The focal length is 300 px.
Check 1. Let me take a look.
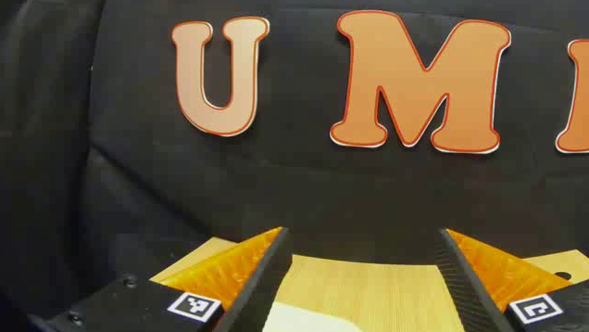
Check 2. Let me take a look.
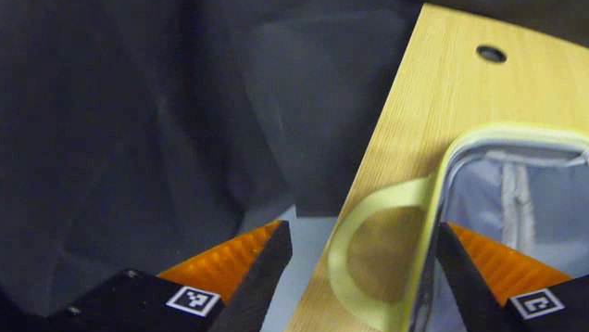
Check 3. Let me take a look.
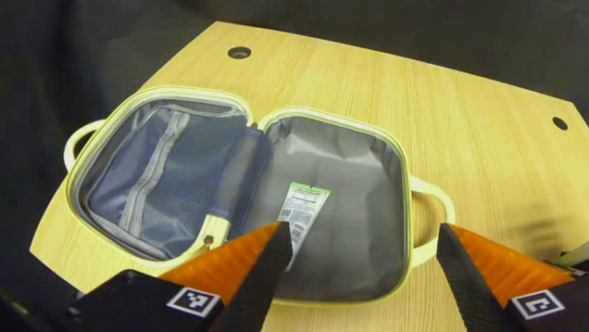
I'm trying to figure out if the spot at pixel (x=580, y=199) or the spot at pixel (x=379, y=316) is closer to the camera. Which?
The spot at pixel (x=379, y=316).
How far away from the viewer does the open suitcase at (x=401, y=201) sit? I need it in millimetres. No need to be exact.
Around 387 mm.
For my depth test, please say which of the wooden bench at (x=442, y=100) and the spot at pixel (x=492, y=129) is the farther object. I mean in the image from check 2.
The wooden bench at (x=442, y=100).
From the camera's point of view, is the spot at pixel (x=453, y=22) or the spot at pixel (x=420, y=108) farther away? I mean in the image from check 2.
The spot at pixel (x=453, y=22).
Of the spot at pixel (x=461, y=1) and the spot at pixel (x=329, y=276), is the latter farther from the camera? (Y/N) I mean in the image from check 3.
N.
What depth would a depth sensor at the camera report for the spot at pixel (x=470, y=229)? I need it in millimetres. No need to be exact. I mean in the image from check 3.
Around 414 mm.
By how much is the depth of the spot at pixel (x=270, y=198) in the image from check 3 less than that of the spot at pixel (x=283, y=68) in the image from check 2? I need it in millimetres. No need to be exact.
189 mm.
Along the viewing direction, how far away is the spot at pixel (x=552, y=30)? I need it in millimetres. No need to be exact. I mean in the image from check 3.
Around 434 mm.
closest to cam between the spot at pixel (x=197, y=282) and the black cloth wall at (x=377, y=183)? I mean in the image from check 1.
The spot at pixel (x=197, y=282).
